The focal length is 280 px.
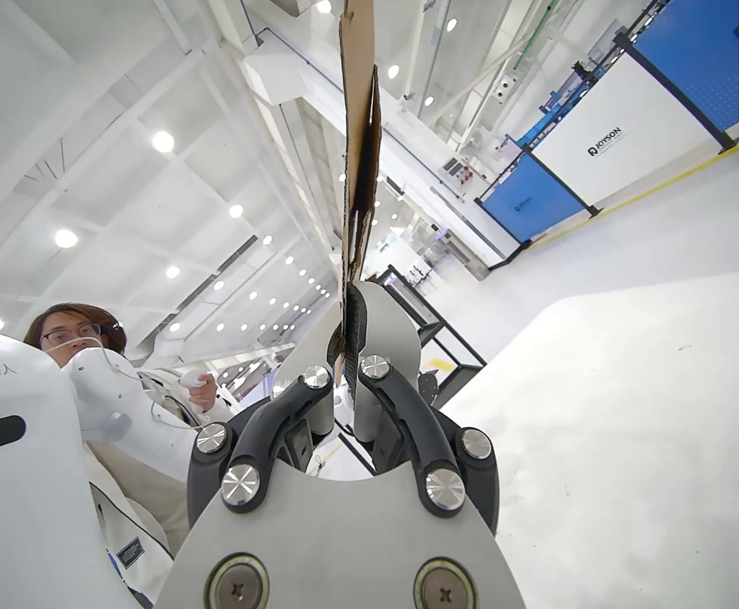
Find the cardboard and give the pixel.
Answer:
[359, 144]

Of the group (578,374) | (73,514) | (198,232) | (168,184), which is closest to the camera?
(73,514)

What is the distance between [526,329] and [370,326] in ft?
2.267

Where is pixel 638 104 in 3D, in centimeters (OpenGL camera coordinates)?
(227.2, 156.5, -197.4)

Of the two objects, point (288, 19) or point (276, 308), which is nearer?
point (288, 19)

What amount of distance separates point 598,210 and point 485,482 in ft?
12.714

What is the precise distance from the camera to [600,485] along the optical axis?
0.257 meters

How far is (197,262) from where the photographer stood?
4429mm

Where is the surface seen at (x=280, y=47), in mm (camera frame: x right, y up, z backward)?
(-779, 2483, -2630)

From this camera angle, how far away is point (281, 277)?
6.045m

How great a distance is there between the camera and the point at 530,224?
3704 mm

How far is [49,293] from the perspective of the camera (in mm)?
2984

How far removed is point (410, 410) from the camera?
0.248 feet

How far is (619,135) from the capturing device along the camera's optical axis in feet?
7.407

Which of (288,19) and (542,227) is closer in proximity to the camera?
(288,19)

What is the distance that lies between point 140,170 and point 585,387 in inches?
158.38

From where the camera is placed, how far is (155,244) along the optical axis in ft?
12.072

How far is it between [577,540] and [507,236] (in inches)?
174.69
